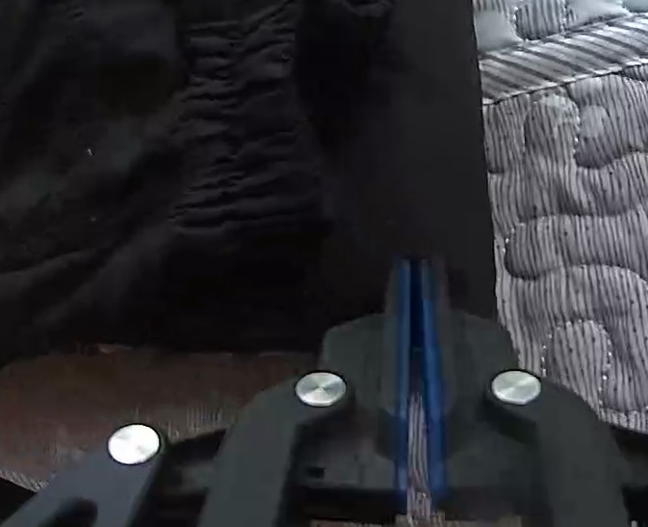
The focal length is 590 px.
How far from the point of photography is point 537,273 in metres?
0.144

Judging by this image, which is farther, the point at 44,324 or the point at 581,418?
the point at 44,324

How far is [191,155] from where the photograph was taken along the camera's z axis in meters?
0.124

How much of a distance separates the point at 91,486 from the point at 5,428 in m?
0.236

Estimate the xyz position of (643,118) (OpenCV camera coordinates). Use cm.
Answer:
(8.2, -3.5, 13.3)

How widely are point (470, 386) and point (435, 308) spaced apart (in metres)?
0.019

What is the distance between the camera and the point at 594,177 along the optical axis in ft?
0.463

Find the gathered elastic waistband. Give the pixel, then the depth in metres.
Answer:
(234,116), 0.119 metres

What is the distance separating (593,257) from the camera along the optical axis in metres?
0.137

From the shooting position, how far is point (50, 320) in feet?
0.492

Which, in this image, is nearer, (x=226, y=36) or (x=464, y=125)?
(x=226, y=36)

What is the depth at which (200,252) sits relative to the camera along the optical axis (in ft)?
0.396

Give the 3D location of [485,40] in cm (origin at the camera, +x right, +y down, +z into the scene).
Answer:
(4.8, -6.5, 16.1)

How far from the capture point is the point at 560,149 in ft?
0.483

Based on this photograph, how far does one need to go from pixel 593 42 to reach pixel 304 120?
0.294ft

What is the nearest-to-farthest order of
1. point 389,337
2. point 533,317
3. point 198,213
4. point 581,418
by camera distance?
point 581,418
point 389,337
point 198,213
point 533,317

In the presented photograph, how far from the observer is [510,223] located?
15.1 centimetres

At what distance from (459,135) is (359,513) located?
0.104 metres
